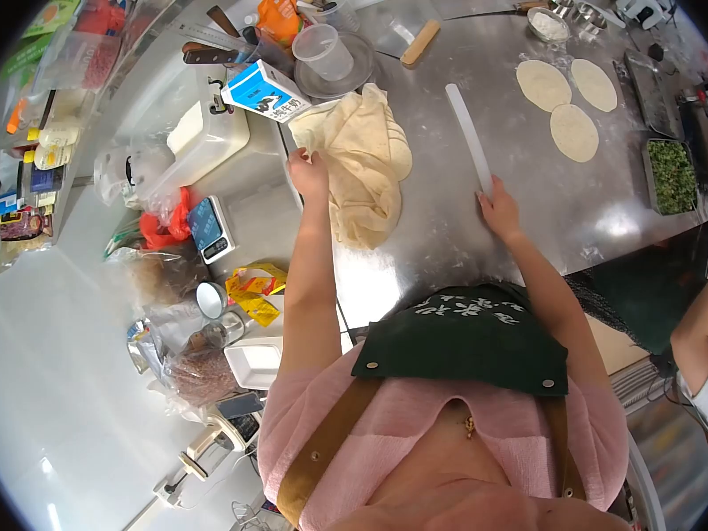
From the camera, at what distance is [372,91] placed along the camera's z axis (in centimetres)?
49.0

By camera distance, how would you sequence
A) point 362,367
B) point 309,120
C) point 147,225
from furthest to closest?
point 147,225
point 309,120
point 362,367

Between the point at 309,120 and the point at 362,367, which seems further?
the point at 309,120

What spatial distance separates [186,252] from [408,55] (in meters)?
0.81

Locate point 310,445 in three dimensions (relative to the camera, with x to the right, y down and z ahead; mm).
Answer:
(-40, 162, 204)

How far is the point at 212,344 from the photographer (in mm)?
723

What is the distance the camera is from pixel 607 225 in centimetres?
42.0

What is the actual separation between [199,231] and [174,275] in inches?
6.06

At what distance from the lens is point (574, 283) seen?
0.77 m

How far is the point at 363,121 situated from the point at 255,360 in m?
0.77

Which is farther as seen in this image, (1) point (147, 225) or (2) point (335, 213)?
(1) point (147, 225)

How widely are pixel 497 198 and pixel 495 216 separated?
0.131ft

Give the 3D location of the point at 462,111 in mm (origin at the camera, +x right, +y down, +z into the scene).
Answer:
(220, -319, 461)

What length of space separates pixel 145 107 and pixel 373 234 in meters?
0.73

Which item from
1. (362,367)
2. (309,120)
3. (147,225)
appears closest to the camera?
(362,367)

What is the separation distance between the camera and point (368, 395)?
244 millimetres

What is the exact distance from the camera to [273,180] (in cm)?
64.6

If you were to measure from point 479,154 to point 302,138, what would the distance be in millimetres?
398

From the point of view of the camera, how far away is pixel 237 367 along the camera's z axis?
0.75 meters

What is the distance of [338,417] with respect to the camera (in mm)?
228

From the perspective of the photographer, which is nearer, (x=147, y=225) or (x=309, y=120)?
(x=309, y=120)

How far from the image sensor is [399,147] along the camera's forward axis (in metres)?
0.52

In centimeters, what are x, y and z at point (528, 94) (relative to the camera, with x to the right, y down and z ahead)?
(37.6, -38.1, 41.2)
